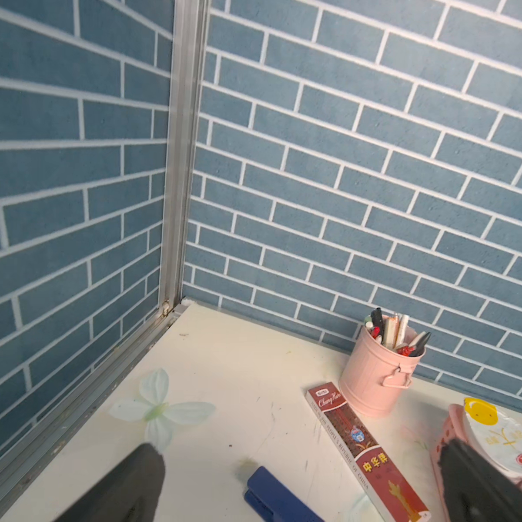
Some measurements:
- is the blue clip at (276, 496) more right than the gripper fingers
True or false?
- False.
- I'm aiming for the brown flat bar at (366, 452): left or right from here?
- Right for the brown flat bar at (366, 452).
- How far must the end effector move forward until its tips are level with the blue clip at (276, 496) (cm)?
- 10.4 cm along the approach axis.
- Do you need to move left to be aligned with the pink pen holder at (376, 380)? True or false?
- False.
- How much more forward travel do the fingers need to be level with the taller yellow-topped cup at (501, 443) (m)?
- Estimated 0.151 m.
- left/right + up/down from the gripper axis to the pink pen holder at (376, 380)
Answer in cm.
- To line the gripper up with the pink pen holder at (376, 380) in its own frame, it should move 11.0 cm right and 21.9 cm down.
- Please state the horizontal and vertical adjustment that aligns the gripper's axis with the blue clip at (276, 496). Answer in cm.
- The in-plane displacement from the gripper axis to the blue clip at (276, 496) amounts to 2.2 cm left and 21.9 cm down.
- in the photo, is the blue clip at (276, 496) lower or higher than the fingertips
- In the photo, the blue clip at (276, 496) appears lower than the fingertips.
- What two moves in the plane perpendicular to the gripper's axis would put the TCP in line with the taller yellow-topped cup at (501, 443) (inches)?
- The in-plane displacement from the gripper axis to the taller yellow-topped cup at (501, 443) amounts to 8.9 in right and 8.3 in down.
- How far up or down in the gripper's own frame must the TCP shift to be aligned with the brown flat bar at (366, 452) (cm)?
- In the gripper's own frame, the vertical correction needed to align with the brown flat bar at (366, 452) is 26.5 cm down.
